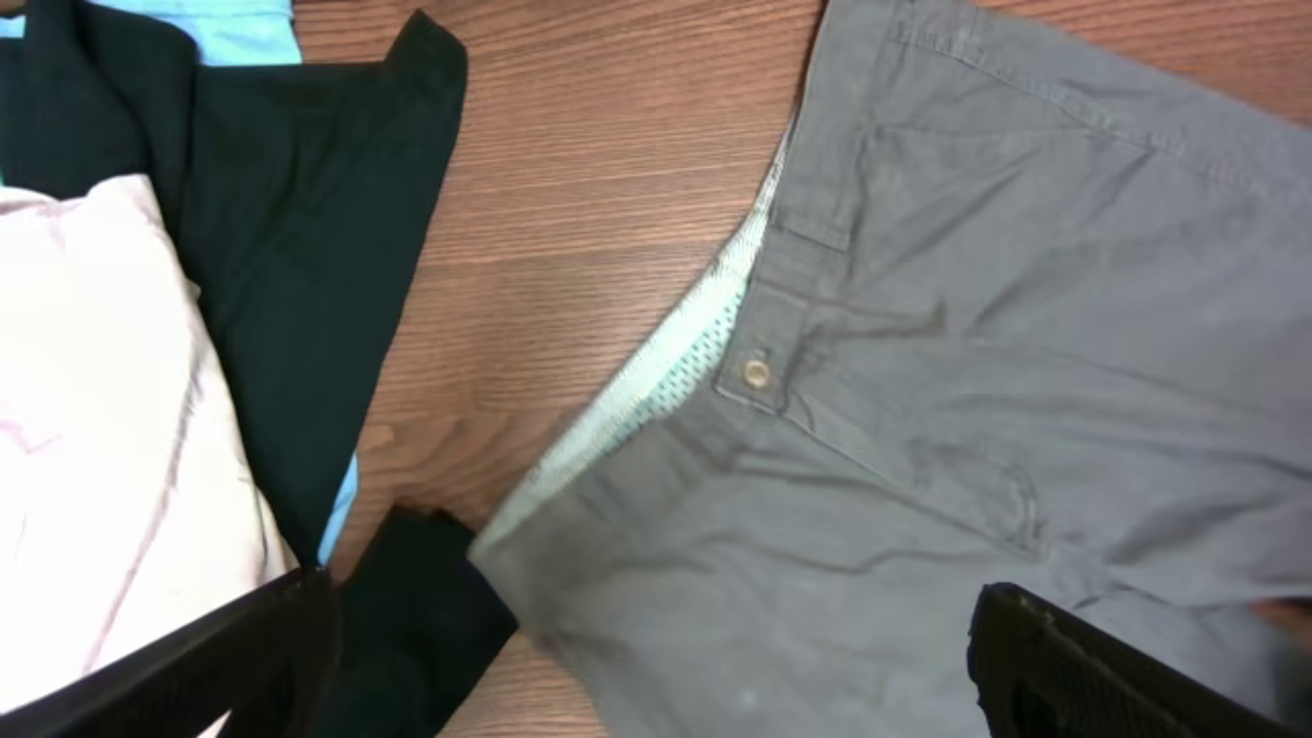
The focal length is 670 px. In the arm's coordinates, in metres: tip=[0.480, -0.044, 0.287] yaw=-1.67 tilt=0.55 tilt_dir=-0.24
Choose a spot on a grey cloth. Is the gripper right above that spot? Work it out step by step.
Grey cloth: at (999, 406)
Going straight down, the gripper lands at: (612, 471)
Error right in the image ≈ 0.234 m
Error up in the image ≈ 0.040 m
Image right, in the arm's axes = (cos(yaw), sin(yaw)) = (cos(-1.67), sin(-1.67)) = (-0.099, -0.995)
Image up, in the arm's axes = (-sin(yaw), cos(yaw)) = (0.995, -0.099)
Move = error right × image right + error up × image up = 0.234 × (-0.099, -0.995) + 0.040 × (0.995, -0.099) = (0.017, -0.237) m
Target = tip + move = (0.480, -0.044) + (0.017, -0.237) = (0.497, -0.281) m
Distance to move = √(0.017² + (-0.237)²) = 0.238 m
Lined up (within 0.02 m)? 0.238 ≥ 0.02, so no
